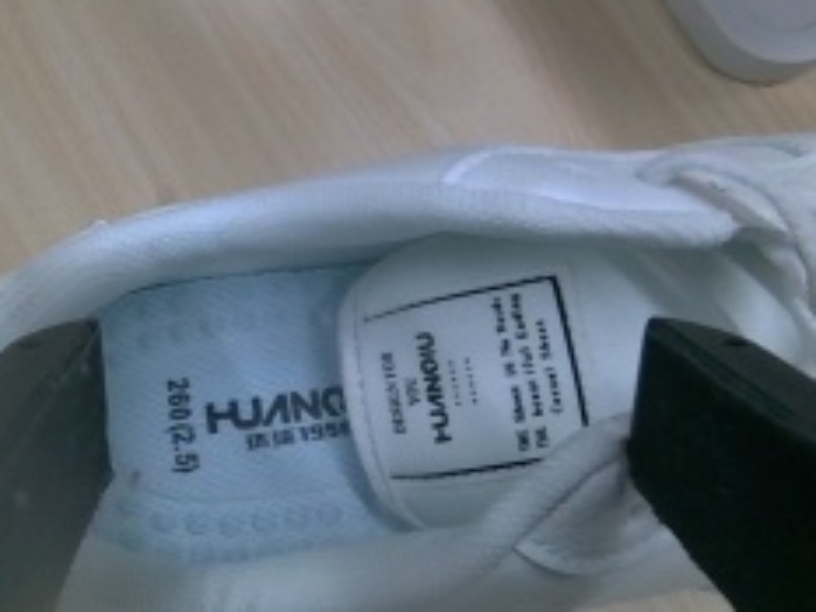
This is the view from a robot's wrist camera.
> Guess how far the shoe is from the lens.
Approximately 15.3 cm.
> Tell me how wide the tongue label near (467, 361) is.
I'd say 4.0 cm.
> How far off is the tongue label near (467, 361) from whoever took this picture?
It's about 14.6 cm away.
